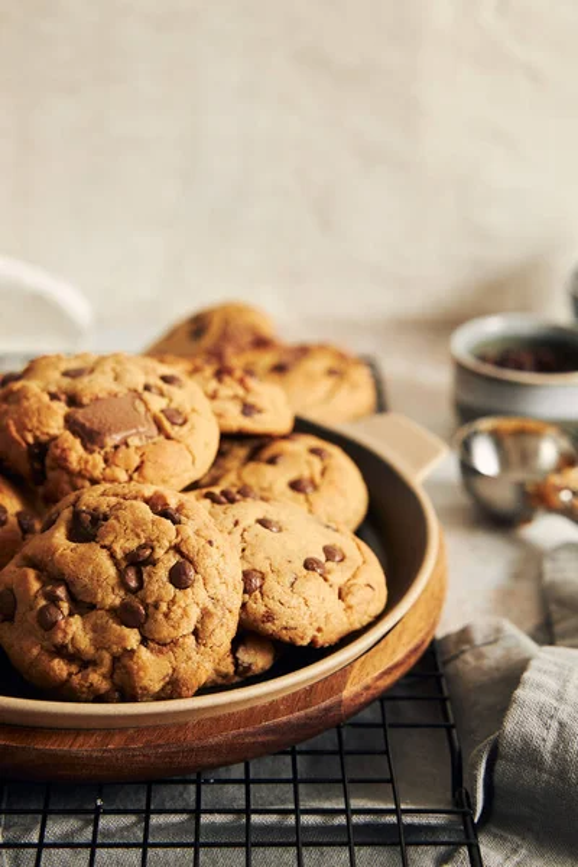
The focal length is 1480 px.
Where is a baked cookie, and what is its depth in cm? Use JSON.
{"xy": [298, 571], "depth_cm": 51.7}
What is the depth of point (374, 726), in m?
0.539
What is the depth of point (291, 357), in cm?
75.6
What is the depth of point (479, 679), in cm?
56.1
